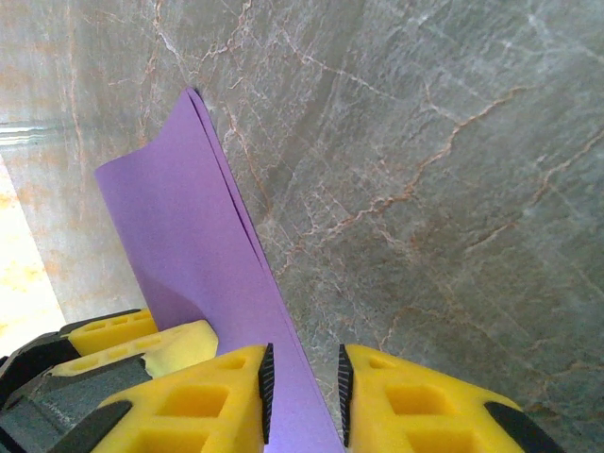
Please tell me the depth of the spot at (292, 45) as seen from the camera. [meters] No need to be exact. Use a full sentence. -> Looking through the camera, the spot at (292, 45) is about 0.10 meters away.
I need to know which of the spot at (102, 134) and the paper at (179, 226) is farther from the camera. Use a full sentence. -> Between the spot at (102, 134) and the paper at (179, 226), the more distant from the lens is the spot at (102, 134).
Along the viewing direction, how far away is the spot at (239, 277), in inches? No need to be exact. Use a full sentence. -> From the viewpoint of this photo, the spot at (239, 277) is 6 inches away.
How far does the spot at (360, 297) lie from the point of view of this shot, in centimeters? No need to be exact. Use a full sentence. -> The camera is separated from the spot at (360, 297) by 11 centimeters.
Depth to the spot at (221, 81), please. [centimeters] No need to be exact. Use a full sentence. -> In this image, the depth of the spot at (221, 81) is roughly 13 centimeters.
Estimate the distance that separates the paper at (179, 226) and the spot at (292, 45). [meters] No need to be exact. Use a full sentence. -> The vector from the paper at (179, 226) to the spot at (292, 45) has a length of 0.10 meters.
